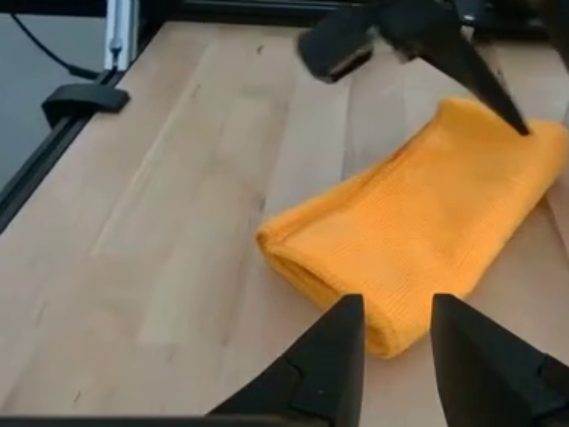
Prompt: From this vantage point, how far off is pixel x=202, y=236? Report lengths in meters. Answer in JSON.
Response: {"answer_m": 0.299}

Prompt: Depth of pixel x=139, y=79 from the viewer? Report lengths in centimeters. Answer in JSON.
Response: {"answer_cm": 44.4}

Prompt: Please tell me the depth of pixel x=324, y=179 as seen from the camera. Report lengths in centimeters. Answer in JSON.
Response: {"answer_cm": 33.0}

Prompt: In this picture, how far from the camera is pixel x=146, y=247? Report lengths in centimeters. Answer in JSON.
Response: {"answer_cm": 29.6}

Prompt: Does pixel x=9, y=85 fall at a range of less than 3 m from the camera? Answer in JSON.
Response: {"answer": true}

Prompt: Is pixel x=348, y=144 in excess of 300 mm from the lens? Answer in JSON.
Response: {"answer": true}

